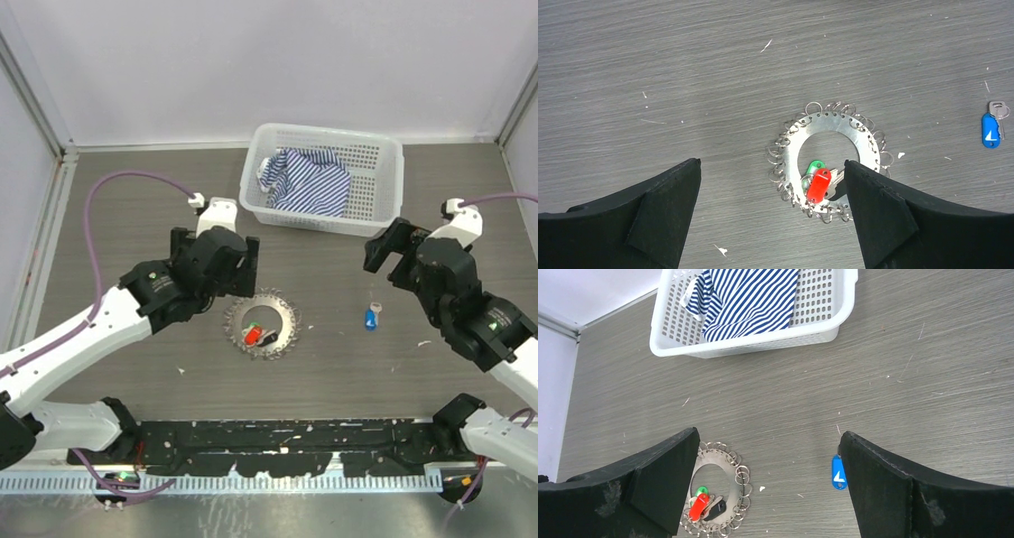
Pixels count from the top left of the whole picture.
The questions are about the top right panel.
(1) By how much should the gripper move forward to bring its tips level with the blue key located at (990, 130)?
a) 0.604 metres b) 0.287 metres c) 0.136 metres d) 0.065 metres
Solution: c
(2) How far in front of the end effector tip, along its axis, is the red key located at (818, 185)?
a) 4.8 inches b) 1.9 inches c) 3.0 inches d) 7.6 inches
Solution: c
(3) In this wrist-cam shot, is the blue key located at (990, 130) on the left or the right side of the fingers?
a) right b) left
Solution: a
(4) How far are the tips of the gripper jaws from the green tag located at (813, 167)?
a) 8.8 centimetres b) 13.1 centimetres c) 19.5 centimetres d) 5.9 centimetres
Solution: c
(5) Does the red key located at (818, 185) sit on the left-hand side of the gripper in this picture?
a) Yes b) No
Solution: b
